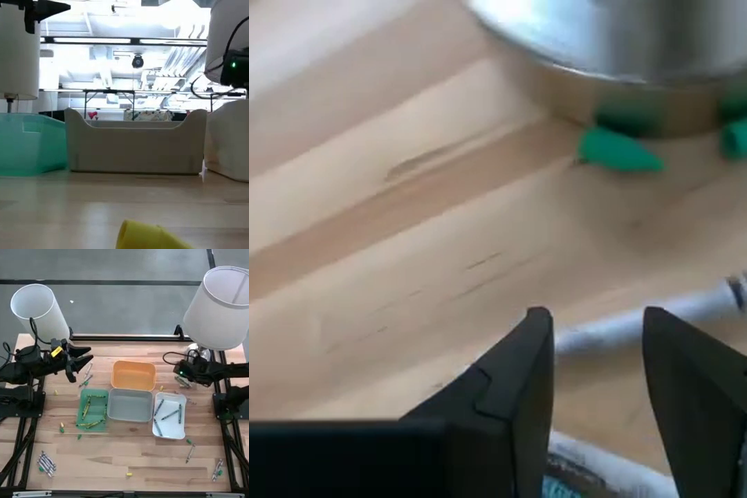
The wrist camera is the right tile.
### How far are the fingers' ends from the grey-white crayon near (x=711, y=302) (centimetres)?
~3.4 cm

